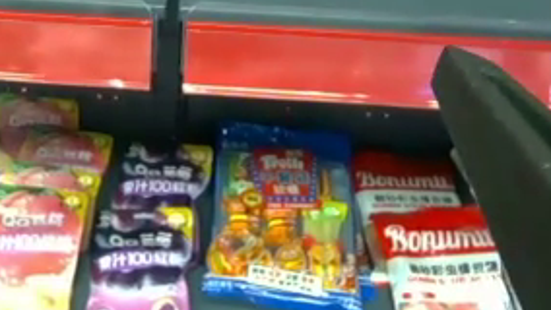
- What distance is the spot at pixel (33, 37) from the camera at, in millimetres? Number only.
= 335
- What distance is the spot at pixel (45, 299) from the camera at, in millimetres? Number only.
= 641
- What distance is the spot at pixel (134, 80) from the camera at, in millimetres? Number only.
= 352
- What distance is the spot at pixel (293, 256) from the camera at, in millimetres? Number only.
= 704
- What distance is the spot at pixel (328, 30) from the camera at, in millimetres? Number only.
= 352
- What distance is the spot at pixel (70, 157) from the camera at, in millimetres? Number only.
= 736
